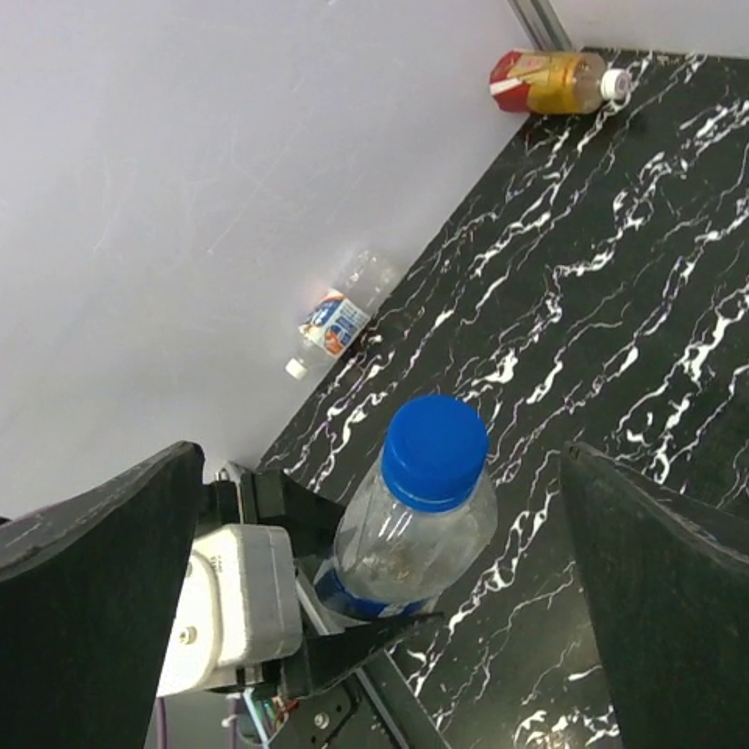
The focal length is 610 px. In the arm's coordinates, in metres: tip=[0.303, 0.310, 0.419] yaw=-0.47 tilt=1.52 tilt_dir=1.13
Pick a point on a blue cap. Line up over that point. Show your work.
Blue cap: pixel (434, 453)
Spot straight below the gripper: (743, 693)
Offset right in the picture ≈ -0.001 m
Offset up in the picture ≈ 0.015 m
Picture right, in the arm's axes = (cos(yaw), sin(yaw)) = (cos(-0.47), sin(-0.47)) = (0.892, -0.453)
Picture up, in the arm's axes = (-sin(yaw), cos(yaw)) = (0.453, 0.892)
Move = offset right × picture right + offset up × picture up = -0.001 × (0.892, -0.453) + 0.015 × (0.453, 0.892) = (0.006, 0.014) m
Target = tip + move = (0.303, 0.310) + (0.006, 0.014) = (0.309, 0.324) m
Length of the move = √(0.006² + 0.014²) = 0.015 m
Lined up to begin with (within 0.02 m)? 0.015 < 0.02, so yes
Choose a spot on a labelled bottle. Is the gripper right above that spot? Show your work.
Labelled bottle: pixel (420, 518)
Spot straight below the gripper: (743, 693)
Offset right in the picture ≈ -0.021 m
Offset up in the picture ≈ 0.007 m
Picture right, in the arm's axes = (cos(yaw), sin(yaw)) = (cos(-0.47), sin(-0.47)) = (0.892, -0.453)
Picture up, in the arm's axes = (-sin(yaw), cos(yaw)) = (0.453, 0.892)
Move = offset right × picture right + offset up × picture up = -0.021 × (0.892, -0.453) + 0.007 × (0.453, 0.892) = (-0.016, 0.016) m
Target = tip + move = (0.303, 0.310) + (-0.016, 0.016) = (0.287, 0.326) m
Length of the move = √((-0.016)² + 0.016²) = 0.023 m
Lined up (within 0.02 m)? 0.023 ≥ 0.02, so no
